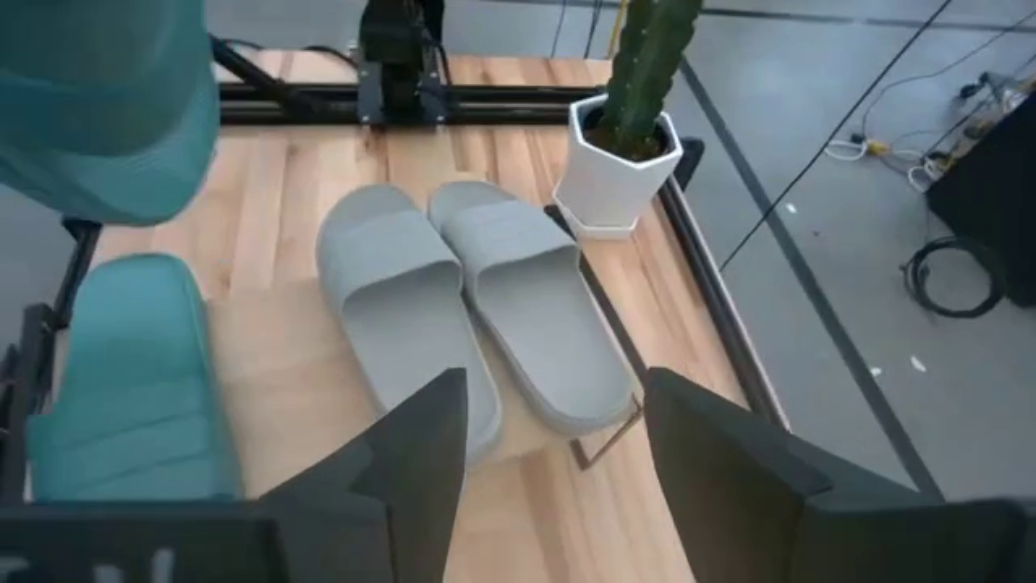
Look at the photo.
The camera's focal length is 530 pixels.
The real width of the light grey rubber slide seen at (526, 290) is roughly 8.6 cm.
From where the picture was taken, the teal slide seen at (131, 442) is about 30.2 cm away.
Looking through the camera, the strap seen at (379, 250) is about 39.1 cm away.
